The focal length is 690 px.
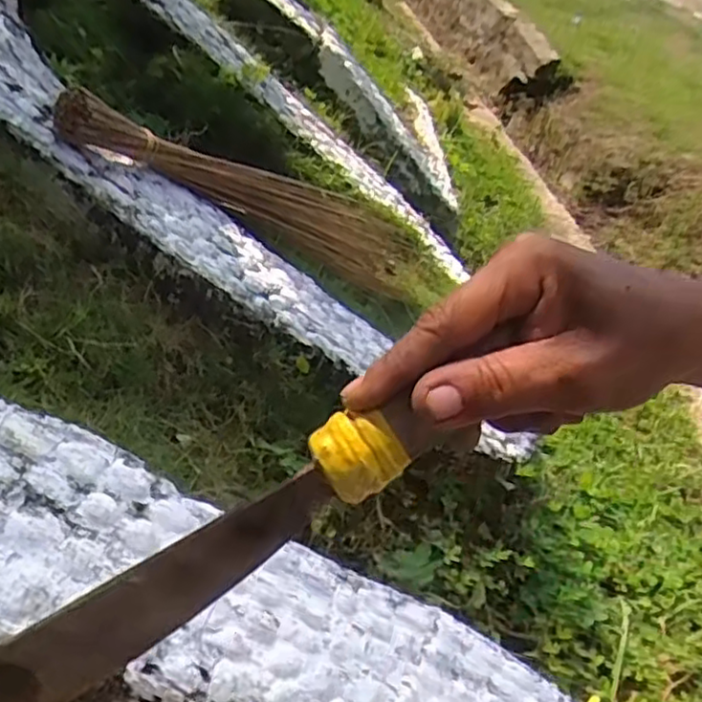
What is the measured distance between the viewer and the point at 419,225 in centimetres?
144.6

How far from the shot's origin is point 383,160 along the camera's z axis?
5.598 feet

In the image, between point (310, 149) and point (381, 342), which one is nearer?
point (381, 342)

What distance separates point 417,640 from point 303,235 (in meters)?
0.583

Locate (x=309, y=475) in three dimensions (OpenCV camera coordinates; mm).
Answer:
(-16, 47, 263)

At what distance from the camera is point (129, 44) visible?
1.065m

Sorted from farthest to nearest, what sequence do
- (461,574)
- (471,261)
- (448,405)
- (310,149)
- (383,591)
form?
(471,261) → (310,149) → (461,574) → (383,591) → (448,405)

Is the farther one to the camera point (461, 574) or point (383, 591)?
point (461, 574)

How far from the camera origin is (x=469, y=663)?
641 mm

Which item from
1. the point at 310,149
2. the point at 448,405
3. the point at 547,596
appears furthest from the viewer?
the point at 310,149

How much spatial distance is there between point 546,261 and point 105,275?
575 millimetres

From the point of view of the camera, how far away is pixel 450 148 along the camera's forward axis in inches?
94.13

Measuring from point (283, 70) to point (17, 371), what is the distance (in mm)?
1126

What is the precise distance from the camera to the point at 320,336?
859mm

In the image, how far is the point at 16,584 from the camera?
16.46 inches

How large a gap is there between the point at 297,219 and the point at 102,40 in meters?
0.397

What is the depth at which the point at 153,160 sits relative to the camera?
2.551ft

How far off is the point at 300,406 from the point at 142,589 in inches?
21.69

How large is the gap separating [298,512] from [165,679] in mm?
249

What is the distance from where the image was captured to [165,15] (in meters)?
1.137

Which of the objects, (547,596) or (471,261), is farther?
(471,261)

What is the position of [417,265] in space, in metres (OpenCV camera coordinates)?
(0.127, -0.164, 1.325)

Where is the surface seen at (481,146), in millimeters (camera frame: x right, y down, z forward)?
(509, -796, 2700)
